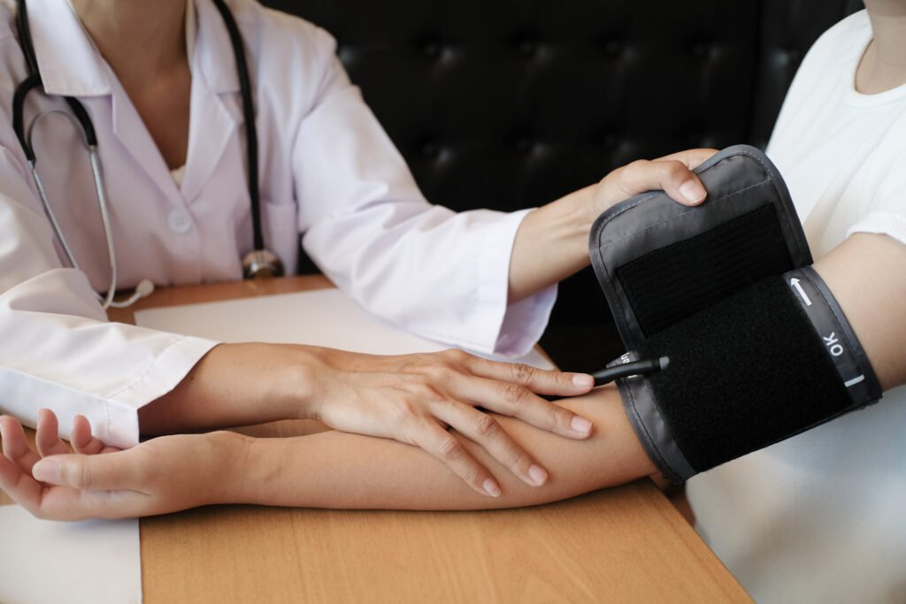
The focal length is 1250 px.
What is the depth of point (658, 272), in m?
0.701
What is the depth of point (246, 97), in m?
0.981
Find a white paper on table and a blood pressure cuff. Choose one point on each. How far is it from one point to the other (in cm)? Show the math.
White paper on table: at (298, 324), depth ≈ 90.4 cm
Blood pressure cuff: at (725, 319), depth ≈ 67.8 cm
Gap in the image plane ≈ 26.0 cm
Depth gap = 90.4 - 67.8 = 22.6 cm
Straight-line distance = √(gap in the image plane² + depth gap²) = √(26.0² + 22.6²) = 34.4 cm
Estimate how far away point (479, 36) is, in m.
1.237
